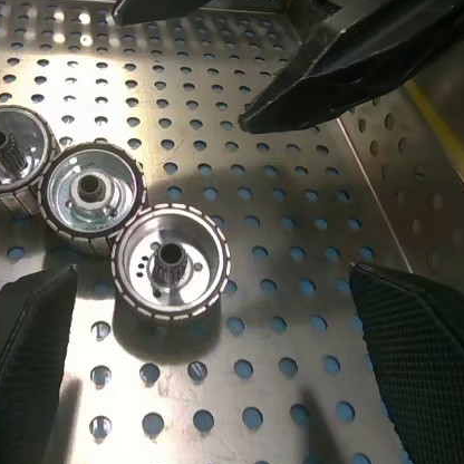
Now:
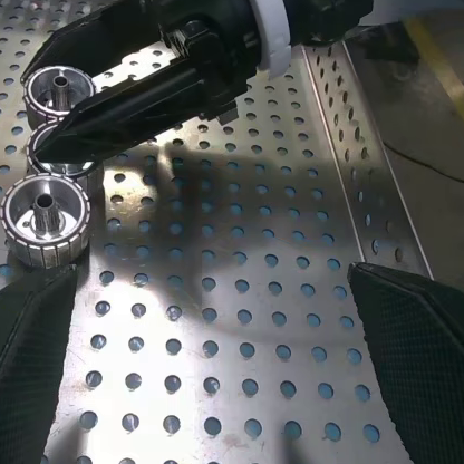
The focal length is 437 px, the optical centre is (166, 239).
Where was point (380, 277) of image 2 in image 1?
on the gripper
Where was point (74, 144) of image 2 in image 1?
moved
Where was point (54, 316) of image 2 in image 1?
on the gripper
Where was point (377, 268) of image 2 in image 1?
on the gripper
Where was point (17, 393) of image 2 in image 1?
on the gripper
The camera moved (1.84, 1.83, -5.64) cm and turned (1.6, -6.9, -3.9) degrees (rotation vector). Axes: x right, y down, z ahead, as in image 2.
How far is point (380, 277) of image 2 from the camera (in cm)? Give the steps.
In image 1: it moves with the camera, so can't triangulate
Depth by eye ≈ 9.0 cm
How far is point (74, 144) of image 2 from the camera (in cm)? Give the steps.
In image 1: it moved, so can't triangulate
Depth by eye ≈ 18.1 cm
